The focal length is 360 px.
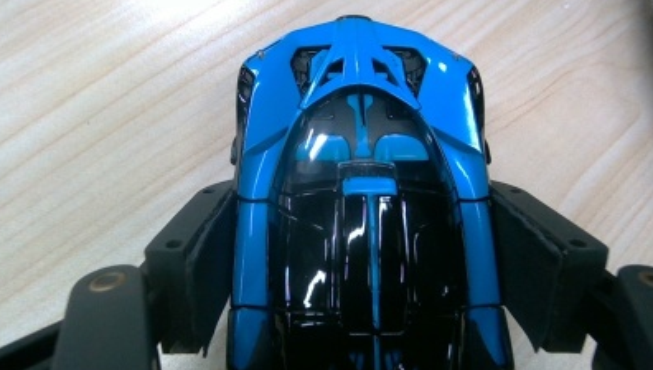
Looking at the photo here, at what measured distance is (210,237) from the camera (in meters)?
0.070

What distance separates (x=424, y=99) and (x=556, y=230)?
40mm

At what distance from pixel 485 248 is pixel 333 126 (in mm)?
43

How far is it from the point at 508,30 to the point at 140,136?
144 millimetres

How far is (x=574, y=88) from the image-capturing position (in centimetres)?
13.3

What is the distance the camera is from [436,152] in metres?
0.083

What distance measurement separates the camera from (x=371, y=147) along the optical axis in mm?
82

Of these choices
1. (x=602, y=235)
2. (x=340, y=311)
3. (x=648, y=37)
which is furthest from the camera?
(x=648, y=37)

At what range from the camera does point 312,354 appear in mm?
71

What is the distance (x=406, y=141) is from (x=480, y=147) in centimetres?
1.8

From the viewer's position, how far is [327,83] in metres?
0.087

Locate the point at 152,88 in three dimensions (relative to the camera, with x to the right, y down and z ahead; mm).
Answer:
(-62, -34, 126)

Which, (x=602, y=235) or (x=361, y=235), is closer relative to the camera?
(x=361, y=235)

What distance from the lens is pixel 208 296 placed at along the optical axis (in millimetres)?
71

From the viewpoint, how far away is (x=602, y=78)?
0.135m

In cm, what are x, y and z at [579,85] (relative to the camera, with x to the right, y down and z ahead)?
(9.5, -3.8, 13.4)

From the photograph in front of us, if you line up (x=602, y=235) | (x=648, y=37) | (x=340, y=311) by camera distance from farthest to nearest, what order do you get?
1. (x=648, y=37)
2. (x=602, y=235)
3. (x=340, y=311)

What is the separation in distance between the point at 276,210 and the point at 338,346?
3.1 cm

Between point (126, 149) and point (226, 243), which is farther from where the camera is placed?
point (126, 149)

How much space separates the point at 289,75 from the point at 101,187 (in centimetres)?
7.3

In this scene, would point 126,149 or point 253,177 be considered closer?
point 253,177

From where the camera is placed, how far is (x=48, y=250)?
0.107 m

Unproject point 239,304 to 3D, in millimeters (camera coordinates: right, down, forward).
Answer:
(-18, 25, 74)
